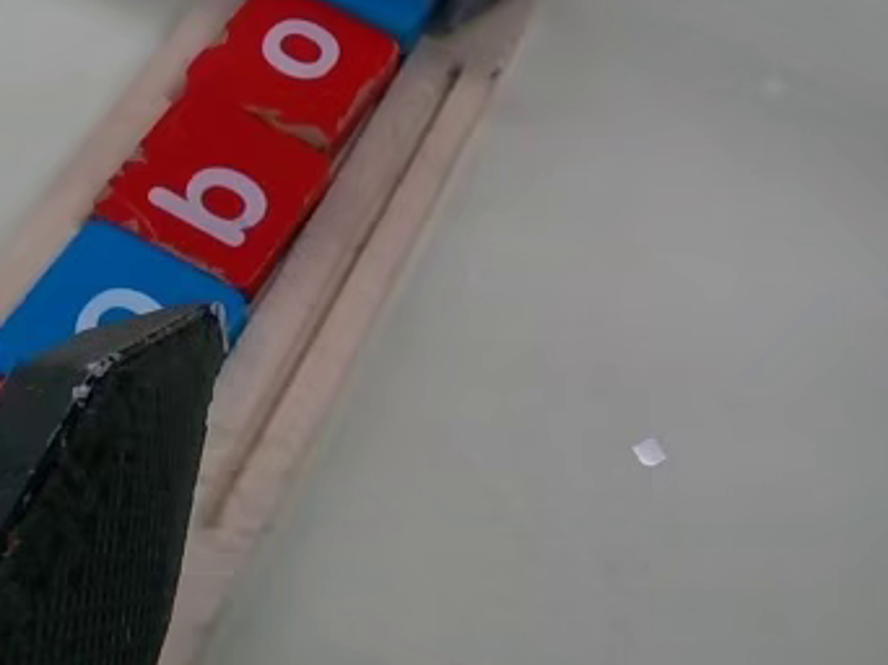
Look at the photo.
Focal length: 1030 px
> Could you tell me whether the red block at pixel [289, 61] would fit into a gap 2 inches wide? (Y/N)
Y
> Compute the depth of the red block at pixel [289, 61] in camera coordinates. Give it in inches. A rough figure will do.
8 inches
